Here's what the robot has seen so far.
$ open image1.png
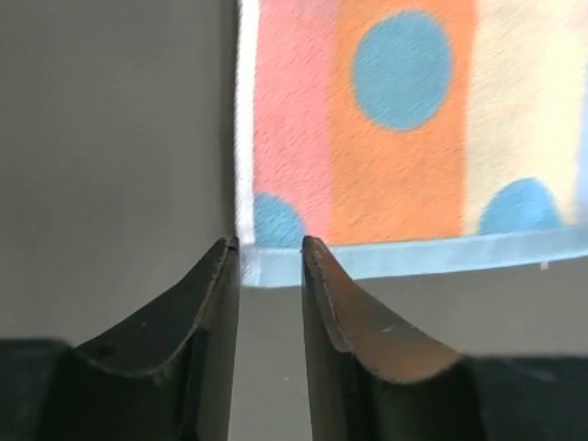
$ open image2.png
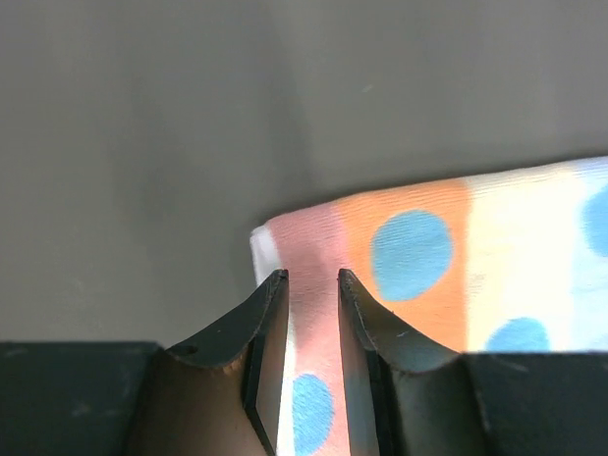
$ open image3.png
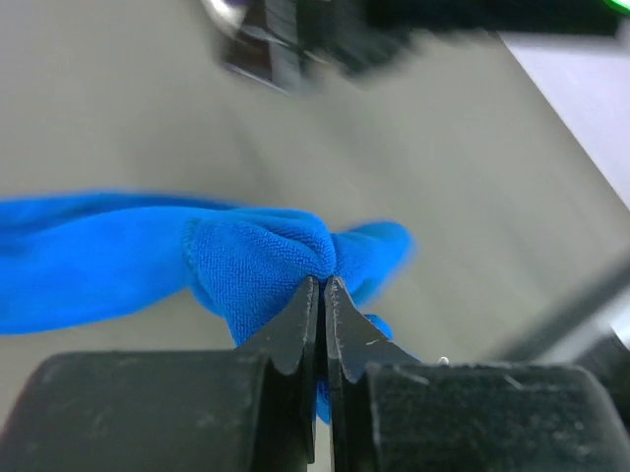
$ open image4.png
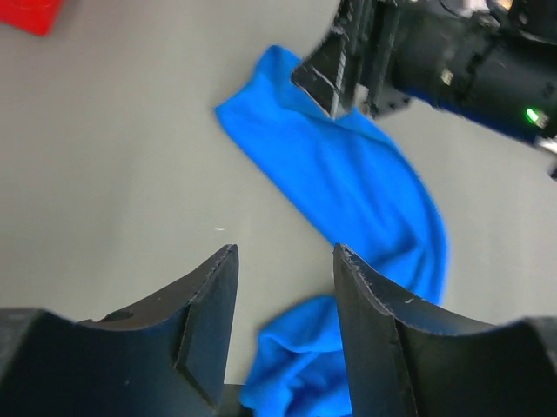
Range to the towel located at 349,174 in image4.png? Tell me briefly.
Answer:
Around 40.3 centimeters.
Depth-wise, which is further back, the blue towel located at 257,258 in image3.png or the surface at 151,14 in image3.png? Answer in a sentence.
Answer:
The surface at 151,14 in image3.png, it's more distant.
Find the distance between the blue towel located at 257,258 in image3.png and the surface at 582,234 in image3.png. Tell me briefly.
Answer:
roughly 49.9 centimeters
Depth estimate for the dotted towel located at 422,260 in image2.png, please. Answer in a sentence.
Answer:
The depth is 17.6 centimeters.
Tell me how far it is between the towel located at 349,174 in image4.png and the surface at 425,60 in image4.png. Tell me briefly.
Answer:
Estimated: 19.1 centimeters.
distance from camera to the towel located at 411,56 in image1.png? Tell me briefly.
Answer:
About 21.6 centimeters.
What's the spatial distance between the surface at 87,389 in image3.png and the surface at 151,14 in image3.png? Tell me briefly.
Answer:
roughly 53.7 centimeters
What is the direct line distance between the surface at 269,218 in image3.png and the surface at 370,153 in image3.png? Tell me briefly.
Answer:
Just about 32.7 centimeters.
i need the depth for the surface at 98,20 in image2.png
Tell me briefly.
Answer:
Around 14.4 centimeters.
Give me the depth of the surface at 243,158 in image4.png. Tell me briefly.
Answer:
Approximately 35.7 centimeters.
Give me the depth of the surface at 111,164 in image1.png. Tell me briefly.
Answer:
Roughly 18.9 centimeters.
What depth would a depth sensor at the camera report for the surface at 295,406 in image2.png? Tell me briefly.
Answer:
Estimated at 17.8 centimeters.
